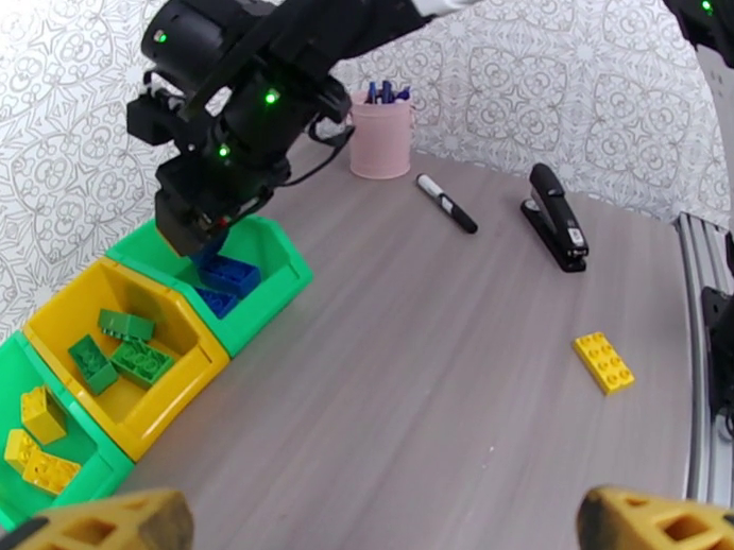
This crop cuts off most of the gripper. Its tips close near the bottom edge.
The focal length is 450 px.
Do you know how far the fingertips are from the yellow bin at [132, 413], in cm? About 26.8 cm straight-line.
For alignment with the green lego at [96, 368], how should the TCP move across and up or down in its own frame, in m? The gripper should go 0.259 m left and 0.126 m down.
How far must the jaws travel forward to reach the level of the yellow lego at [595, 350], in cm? 24.9 cm ahead.
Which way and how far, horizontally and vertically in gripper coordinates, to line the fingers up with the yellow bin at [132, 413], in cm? Go 18.1 cm left and 11.7 cm down.
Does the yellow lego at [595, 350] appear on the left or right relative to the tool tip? Easy: right.
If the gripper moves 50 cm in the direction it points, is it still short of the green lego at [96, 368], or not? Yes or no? no
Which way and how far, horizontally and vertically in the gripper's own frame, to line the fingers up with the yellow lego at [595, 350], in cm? Move 20.0 cm right and 12.0 cm down.
